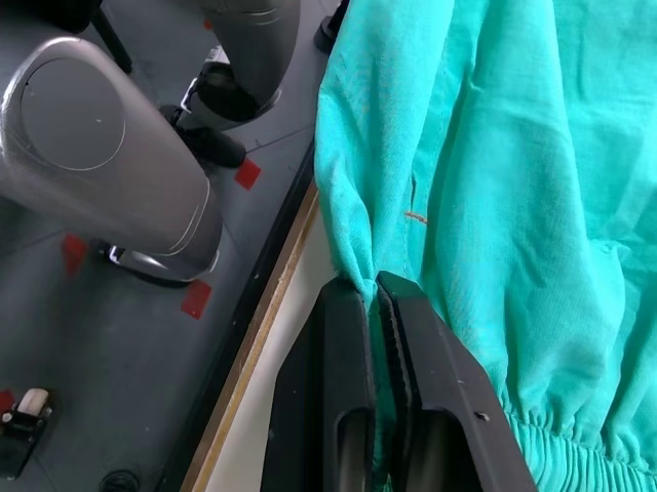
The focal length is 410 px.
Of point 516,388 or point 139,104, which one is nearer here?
point 516,388

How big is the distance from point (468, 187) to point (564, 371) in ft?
0.184

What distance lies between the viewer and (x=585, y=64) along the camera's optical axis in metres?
0.125

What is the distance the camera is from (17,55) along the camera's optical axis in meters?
0.187

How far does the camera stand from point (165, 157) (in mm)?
268

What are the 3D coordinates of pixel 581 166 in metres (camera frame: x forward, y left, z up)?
(0.123, -0.078, 0.025)

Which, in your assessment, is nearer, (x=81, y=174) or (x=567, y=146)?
(x=567, y=146)

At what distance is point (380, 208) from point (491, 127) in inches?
1.78

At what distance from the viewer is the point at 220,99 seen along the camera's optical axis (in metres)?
0.528

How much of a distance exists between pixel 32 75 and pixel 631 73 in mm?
246

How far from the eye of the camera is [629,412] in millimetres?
113

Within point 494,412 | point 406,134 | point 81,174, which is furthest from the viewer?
point 81,174

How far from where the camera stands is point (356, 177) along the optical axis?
0.099 metres

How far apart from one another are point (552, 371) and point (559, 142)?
0.062 meters

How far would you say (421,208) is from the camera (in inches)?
4.51

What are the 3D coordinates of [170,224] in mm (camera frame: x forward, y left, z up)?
(312, 119, 17)

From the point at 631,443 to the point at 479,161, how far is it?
0.089 meters

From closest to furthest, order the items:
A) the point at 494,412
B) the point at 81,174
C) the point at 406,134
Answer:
the point at 494,412, the point at 406,134, the point at 81,174

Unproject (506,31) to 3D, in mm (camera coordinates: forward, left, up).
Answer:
(114, -52, 62)

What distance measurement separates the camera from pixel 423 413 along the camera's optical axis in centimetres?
6.1

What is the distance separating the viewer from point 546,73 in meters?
0.112

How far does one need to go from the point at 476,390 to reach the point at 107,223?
26.6cm

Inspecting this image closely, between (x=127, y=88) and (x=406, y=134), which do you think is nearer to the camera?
(x=406, y=134)
